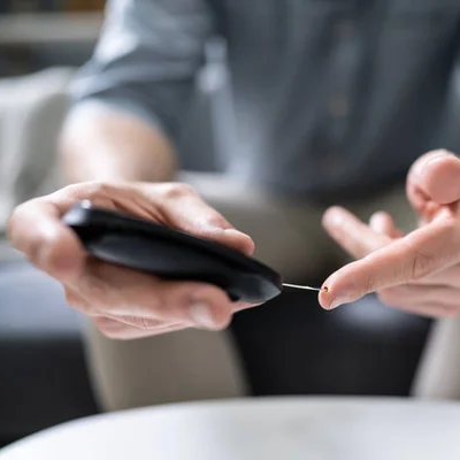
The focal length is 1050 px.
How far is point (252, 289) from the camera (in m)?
0.456
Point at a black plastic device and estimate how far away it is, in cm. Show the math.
Location: (170, 254)
Endpoints: (62, 217), (281, 289)
Span in the image = √((281 − 62)² + (289 − 217)²) = 231 px
Physical span ≈ 9.5 cm
Depth = focal length × physical span / span in the image = 1050 × 9.5 / 231 = 43.2 cm
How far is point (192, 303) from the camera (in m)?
0.444
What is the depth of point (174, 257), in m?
0.435
